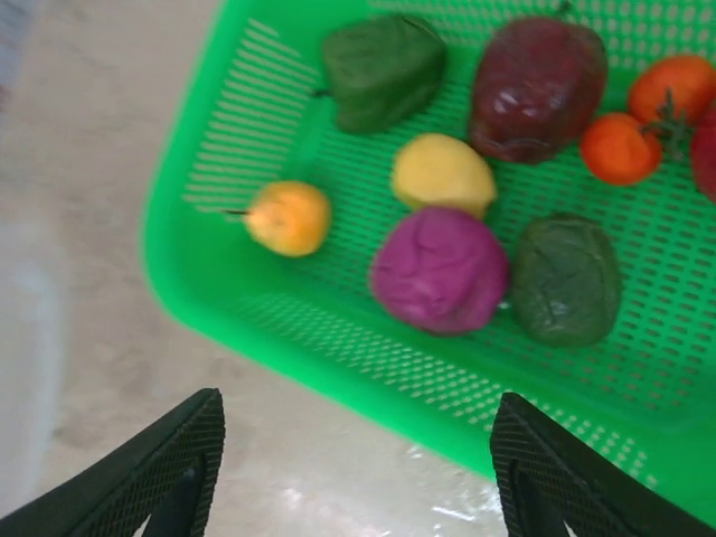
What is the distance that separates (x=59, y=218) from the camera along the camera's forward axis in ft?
1.484

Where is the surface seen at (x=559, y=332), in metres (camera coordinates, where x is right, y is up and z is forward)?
(0.103, -0.034, 0.221)

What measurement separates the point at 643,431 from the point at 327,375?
18.2 centimetres

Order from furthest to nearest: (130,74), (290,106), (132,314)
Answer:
1. (130,74)
2. (132,314)
3. (290,106)

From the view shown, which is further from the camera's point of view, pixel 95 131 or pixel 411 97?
pixel 95 131

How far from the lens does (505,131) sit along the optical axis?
24.3 cm

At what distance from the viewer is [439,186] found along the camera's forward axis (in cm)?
26.2

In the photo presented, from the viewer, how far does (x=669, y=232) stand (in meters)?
0.254

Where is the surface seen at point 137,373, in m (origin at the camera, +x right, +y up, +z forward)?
(-0.193, -0.095, 0.387)

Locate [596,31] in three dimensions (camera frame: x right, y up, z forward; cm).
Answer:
(13.7, 13.2, 24.7)

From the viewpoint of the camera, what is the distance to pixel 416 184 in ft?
0.880

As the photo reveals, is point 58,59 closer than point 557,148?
No

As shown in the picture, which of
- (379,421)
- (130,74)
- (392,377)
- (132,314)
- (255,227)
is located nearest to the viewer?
(379,421)

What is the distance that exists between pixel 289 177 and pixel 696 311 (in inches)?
11.03

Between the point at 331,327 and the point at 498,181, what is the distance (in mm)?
146

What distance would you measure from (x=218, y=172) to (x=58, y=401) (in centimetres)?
29.3

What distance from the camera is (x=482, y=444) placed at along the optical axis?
191 mm

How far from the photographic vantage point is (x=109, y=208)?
42.9cm

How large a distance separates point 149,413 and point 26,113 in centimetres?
38.1

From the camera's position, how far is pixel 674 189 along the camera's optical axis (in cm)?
25.5

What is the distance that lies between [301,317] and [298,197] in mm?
80

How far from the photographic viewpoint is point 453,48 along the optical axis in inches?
11.60

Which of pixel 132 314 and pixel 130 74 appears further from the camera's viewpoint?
pixel 130 74
